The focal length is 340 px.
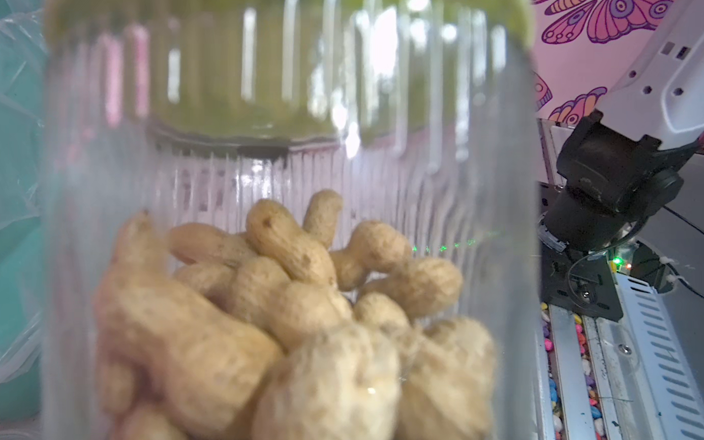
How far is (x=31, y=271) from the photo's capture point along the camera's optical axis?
0.562ft

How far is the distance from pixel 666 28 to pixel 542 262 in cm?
22.3

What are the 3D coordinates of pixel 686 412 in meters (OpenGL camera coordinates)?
(0.279, -0.154, -0.361)

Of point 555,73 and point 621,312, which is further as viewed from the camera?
point 555,73

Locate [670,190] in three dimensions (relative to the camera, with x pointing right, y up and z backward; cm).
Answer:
(27.3, 2.5, -36.4)

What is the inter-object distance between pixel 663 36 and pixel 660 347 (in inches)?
10.63

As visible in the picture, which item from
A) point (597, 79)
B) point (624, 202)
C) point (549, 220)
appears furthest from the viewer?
point (597, 79)

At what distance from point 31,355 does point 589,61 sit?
2.689ft

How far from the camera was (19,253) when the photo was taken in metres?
0.161

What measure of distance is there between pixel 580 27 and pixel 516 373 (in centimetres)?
54.9

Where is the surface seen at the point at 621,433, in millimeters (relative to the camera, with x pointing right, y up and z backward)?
(215, -164, -337)

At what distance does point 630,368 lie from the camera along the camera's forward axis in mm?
380

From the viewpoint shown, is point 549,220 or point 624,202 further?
point 549,220

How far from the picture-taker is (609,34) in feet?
2.066

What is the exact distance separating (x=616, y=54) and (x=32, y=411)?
0.884 m

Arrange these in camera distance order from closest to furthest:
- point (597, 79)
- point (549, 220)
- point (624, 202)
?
1. point (624, 202)
2. point (549, 220)
3. point (597, 79)

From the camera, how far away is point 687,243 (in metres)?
0.516

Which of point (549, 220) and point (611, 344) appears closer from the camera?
point (611, 344)

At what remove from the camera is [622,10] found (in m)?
0.610

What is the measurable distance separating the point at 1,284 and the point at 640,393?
50.2 centimetres

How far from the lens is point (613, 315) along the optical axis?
1.351 feet

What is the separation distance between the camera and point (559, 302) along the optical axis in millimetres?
412

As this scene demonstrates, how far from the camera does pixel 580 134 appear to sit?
39.1 centimetres
